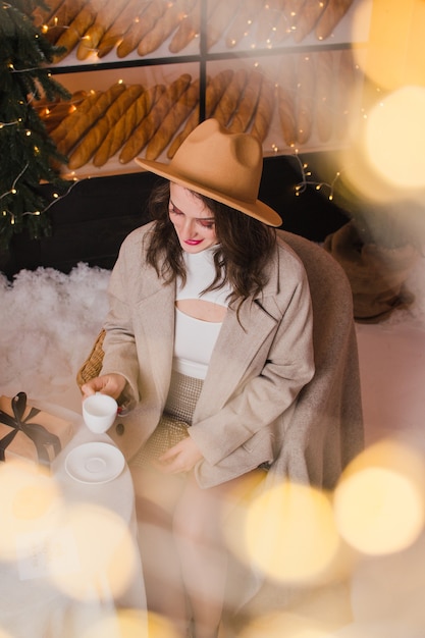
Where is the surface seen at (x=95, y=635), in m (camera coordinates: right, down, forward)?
(-0.23, 0.61, 1.31)

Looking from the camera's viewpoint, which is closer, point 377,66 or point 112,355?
point 112,355

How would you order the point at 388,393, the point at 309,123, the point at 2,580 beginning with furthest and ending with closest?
the point at 309,123 > the point at 388,393 > the point at 2,580

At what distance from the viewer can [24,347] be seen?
260 centimetres

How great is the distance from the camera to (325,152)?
3072mm

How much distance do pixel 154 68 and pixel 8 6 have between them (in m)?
0.77

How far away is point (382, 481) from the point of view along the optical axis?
2.14 meters

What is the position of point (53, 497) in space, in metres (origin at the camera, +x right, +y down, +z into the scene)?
(-0.29, 0.33, 1.24)

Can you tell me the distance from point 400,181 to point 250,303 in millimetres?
1446

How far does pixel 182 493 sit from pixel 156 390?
0.82 ft

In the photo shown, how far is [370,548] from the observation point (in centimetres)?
195

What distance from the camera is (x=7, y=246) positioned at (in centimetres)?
266

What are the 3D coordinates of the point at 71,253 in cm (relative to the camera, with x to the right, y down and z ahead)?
(-61, -29, 297)

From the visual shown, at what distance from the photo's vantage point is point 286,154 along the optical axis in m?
3.00

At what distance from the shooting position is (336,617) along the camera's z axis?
5.83 feet

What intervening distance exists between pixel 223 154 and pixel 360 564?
1226 mm

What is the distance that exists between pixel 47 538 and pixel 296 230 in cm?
241

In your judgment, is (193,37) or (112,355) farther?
(193,37)

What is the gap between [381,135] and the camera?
8.97 feet

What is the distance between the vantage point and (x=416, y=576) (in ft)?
6.25

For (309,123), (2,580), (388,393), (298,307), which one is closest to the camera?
(2,580)

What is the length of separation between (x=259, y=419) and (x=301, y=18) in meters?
1.93

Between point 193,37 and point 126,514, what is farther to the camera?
point 193,37
